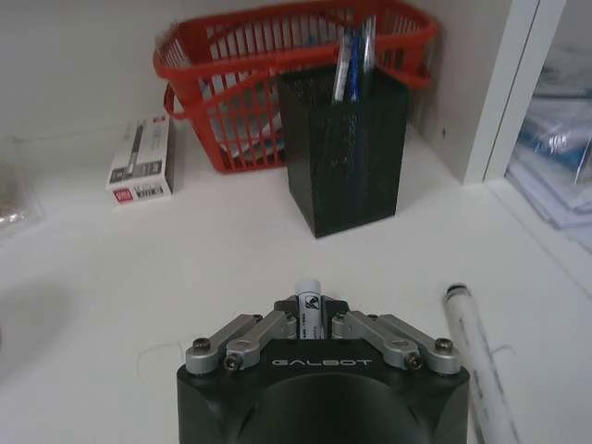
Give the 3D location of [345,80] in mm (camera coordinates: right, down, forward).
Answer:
(40, -105, 264)

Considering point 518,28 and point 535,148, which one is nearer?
point 518,28

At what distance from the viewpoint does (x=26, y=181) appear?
393 mm

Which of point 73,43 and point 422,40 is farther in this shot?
point 73,43

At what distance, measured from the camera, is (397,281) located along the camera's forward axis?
0.828 ft

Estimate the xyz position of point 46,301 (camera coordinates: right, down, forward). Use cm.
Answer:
(-18.2, 5.7, 26.7)

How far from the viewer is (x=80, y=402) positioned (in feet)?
0.682

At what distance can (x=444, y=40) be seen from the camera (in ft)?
1.027

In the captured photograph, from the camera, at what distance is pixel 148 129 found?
416 millimetres

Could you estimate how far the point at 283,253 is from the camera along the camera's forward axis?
282 millimetres

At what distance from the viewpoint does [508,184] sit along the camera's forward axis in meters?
0.317

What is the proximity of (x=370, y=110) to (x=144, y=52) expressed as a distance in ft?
1.084

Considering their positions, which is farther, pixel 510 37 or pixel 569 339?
pixel 510 37

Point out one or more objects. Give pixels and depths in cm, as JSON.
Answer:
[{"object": "small white box", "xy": [143, 160], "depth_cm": 36.7}, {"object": "pen holder", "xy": [347, 157], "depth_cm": 24.9}, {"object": "red basket", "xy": [242, 92], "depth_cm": 29.7}]

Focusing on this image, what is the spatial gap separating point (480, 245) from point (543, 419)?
0.400 ft

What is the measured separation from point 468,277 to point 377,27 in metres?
0.315

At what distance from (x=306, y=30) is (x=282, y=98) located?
213 millimetres

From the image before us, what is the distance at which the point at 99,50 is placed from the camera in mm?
423
